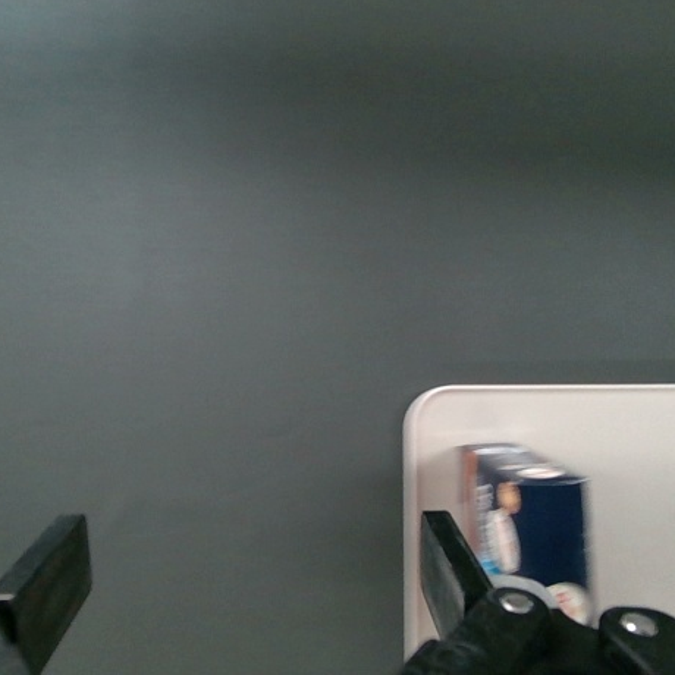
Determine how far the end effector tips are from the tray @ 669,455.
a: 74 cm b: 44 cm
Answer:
b
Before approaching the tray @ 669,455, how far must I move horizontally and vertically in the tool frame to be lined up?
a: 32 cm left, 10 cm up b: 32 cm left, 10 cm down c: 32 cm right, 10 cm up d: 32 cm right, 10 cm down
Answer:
d
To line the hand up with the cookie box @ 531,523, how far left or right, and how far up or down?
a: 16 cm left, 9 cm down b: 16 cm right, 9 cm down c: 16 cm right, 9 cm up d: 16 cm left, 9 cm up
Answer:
b
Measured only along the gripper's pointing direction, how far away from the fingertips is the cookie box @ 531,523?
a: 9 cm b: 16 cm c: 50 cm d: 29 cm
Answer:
b
